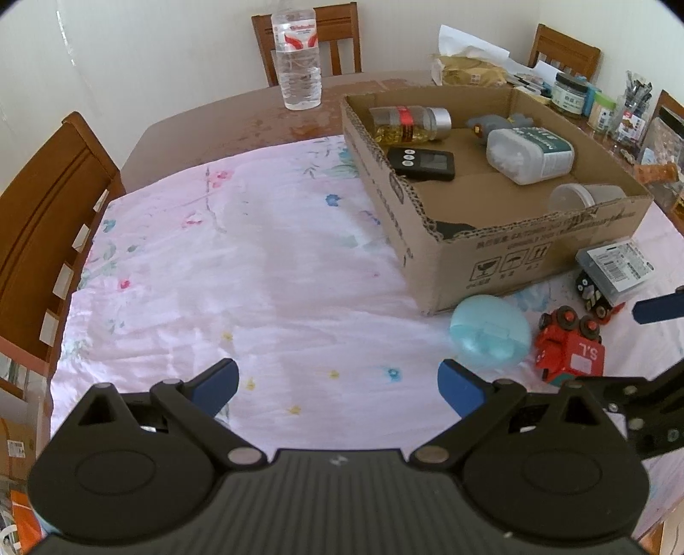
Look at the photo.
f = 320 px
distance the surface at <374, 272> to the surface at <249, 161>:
22cm
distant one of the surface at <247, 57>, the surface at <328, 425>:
the surface at <247, 57>
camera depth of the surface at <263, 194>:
31cm
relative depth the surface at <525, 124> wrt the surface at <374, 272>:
4cm
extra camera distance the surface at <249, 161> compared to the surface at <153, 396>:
27cm
